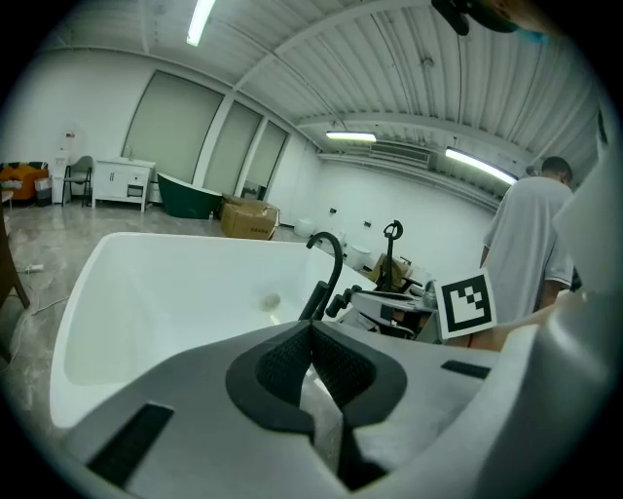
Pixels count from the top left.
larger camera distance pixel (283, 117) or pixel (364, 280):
pixel (283, 117)
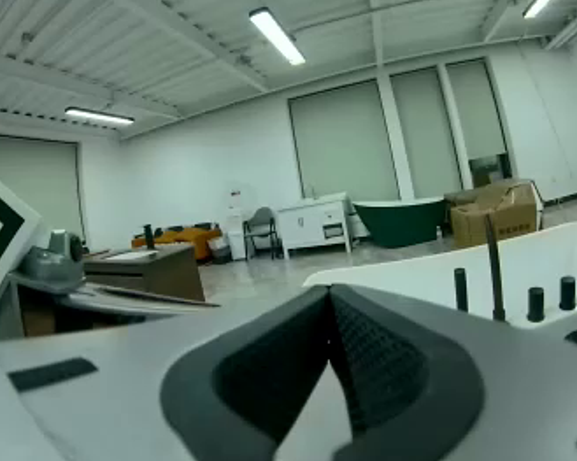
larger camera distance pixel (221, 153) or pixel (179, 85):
pixel (221, 153)
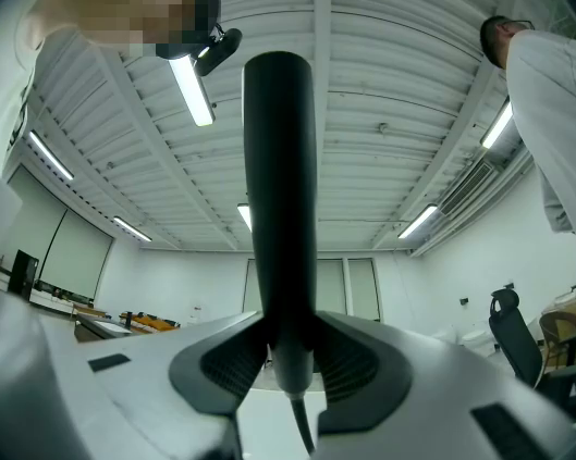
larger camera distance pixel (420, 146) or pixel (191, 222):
pixel (191, 222)
